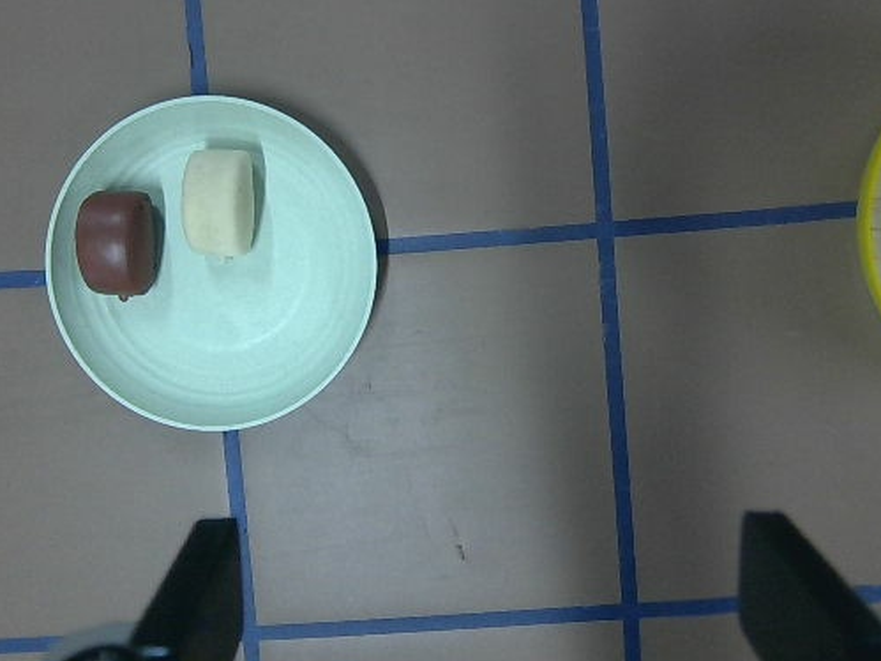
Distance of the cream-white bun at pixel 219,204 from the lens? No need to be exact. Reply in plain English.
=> From where the picture was taken, the cream-white bun at pixel 219,204 is about 468 mm away.
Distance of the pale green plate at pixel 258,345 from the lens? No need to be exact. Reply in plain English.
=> From where the picture was taken, the pale green plate is about 512 mm away.
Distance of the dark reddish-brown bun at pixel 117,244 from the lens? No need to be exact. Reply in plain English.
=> From where the picture was taken, the dark reddish-brown bun at pixel 117,244 is about 474 mm away.
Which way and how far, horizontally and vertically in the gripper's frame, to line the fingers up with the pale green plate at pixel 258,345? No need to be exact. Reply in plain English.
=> To center the pale green plate at pixel 258,345 on the tool axis, the gripper moves 115 mm to the left and 45 mm down.
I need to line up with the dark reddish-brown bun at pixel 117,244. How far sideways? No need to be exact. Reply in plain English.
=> With respect to the gripper tips, the lateral displacement of the dark reddish-brown bun at pixel 117,244 is 189 mm to the left.
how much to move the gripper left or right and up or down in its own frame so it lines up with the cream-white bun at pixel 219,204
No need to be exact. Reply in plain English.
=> To line the gripper up with the cream-white bun at pixel 219,204 in its own frame, it should move 128 mm to the left and 46 mm up.
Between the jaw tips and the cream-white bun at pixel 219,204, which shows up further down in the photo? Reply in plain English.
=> In the photo, the jaw tips appear further down.
